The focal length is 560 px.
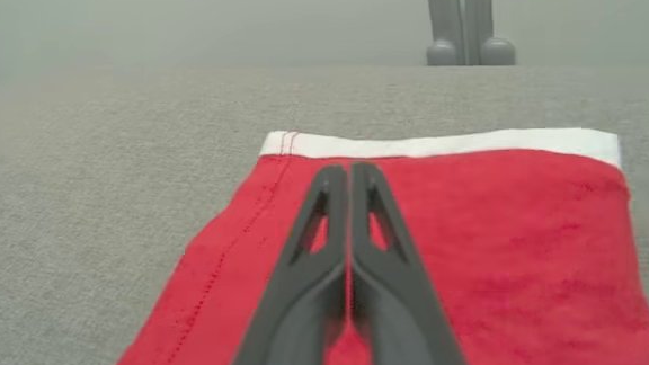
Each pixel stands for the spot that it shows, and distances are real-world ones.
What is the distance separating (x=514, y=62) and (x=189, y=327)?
1.963ft

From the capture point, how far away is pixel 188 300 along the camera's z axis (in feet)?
0.655

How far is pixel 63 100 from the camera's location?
0.482 metres

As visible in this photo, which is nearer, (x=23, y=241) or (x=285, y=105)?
(x=23, y=241)

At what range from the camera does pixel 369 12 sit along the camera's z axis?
70.5 cm

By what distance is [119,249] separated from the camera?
0.962ft

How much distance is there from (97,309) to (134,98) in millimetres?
232

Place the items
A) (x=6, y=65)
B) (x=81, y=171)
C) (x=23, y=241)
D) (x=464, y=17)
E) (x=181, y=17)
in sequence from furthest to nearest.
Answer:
(x=6, y=65), (x=181, y=17), (x=464, y=17), (x=81, y=171), (x=23, y=241)

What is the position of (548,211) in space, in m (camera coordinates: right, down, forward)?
(0.075, 0.009, 0.186)

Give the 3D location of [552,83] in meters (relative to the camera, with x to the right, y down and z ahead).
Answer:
(0.144, -0.062, 0.341)

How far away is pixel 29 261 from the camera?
305 mm

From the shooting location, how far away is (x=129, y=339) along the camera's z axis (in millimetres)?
246

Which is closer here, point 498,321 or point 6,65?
point 498,321

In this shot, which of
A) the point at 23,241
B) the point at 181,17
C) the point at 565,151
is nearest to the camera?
the point at 565,151

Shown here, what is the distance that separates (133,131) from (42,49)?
0.715 meters

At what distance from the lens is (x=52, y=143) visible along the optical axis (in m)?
0.413

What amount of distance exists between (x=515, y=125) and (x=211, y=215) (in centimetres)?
17.4

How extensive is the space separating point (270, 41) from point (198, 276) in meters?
0.631

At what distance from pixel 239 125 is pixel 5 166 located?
0.179m

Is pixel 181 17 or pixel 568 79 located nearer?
pixel 568 79

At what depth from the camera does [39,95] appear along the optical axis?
507mm

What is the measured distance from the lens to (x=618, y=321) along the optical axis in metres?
0.171

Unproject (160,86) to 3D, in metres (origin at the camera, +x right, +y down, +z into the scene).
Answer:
(-0.137, -0.082, 0.464)
